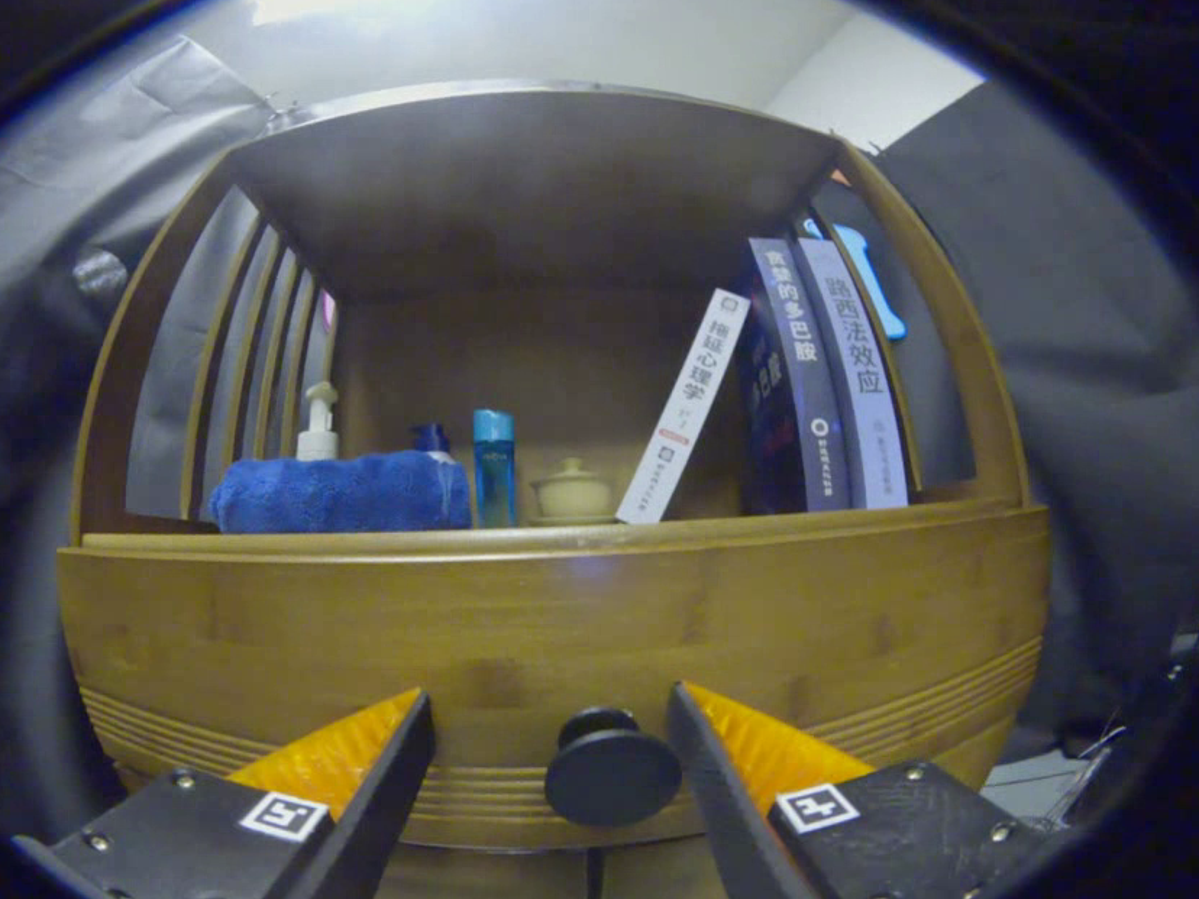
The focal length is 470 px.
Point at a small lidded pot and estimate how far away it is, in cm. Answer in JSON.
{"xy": [574, 492], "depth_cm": 42.7}
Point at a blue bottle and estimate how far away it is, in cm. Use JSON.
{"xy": [493, 468], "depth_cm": 45.4}
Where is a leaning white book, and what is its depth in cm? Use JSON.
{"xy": [685, 406], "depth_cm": 36.5}
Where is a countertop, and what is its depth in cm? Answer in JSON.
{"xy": [847, 523], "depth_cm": 16.1}
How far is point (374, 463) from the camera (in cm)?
29.1
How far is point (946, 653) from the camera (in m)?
0.152
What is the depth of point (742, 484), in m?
0.533
